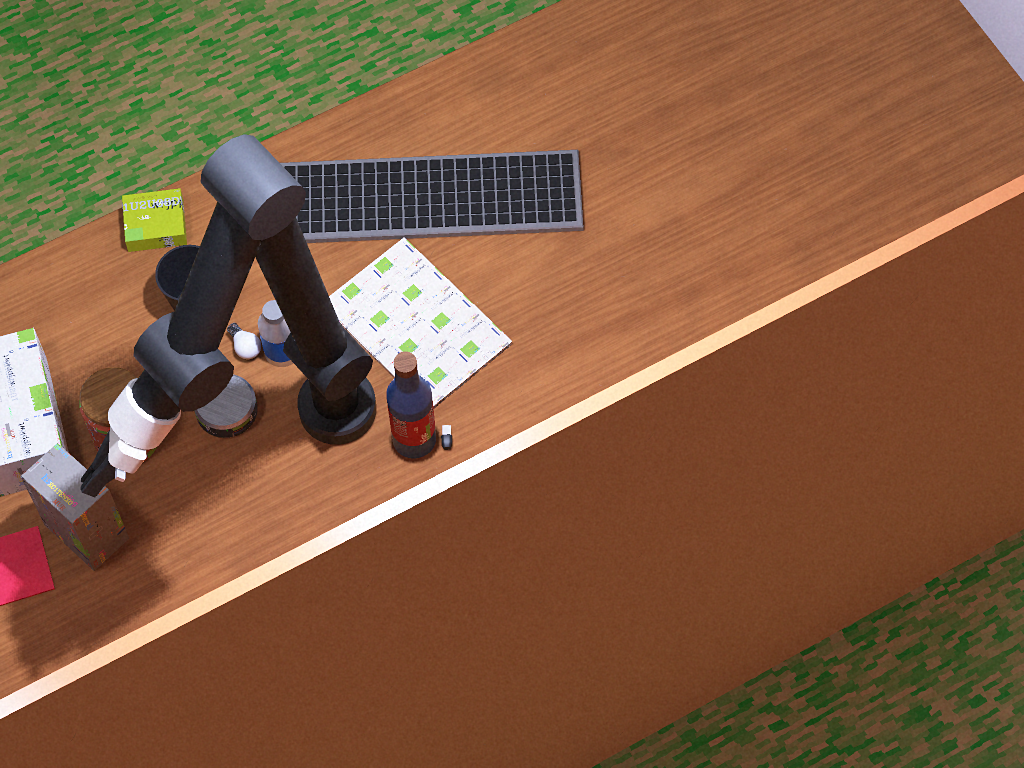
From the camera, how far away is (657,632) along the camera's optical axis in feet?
11.526

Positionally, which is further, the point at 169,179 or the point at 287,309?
the point at 169,179

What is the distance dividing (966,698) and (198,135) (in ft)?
5.869

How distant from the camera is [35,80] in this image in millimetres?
4579

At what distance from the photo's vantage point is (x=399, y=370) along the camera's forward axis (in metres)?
2.990

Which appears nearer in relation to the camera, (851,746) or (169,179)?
(851,746)

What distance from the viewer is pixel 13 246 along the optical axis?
4.413 meters

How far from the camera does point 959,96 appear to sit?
3.437 m

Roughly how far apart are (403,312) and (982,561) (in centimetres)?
134.3

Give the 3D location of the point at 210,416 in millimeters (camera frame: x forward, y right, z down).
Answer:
(3183, -409, 44)

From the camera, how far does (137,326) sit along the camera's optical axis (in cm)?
328.5

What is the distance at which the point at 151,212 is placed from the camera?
3.331 meters

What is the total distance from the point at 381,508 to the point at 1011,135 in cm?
126.5

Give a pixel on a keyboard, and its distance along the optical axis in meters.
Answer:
(439, 196), 3.353 meters

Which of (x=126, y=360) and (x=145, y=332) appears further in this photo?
(x=126, y=360)

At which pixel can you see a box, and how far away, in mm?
[74, 508], 2985 mm

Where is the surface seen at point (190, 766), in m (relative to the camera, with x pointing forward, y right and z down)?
(2.956, -0.405, 0.482)

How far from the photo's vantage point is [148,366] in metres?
2.732

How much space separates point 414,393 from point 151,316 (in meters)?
0.467
